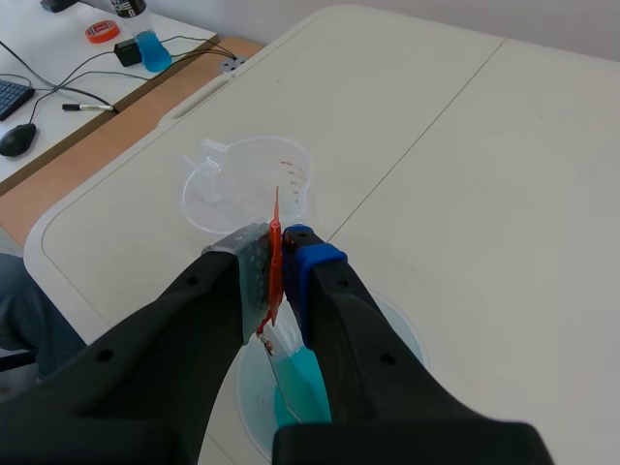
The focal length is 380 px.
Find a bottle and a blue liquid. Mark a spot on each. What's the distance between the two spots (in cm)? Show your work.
Bottle: at (147, 38), depth ≈ 90.9 cm
Blue liquid: at (156, 57), depth ≈ 93.9 cm
Gap in the image plane ≈ 3.5 cm
Depth gap = 93.9 − 90.9 = 3.0 cm
Distance = √(gap in the image plane² + depth gap²) = √(3.5² + 3.0²) = 4.6 cm
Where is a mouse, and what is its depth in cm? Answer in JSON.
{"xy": [17, 138], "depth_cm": 82.9}
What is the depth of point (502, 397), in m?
0.24
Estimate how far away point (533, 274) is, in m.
0.29
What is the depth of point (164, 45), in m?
1.02
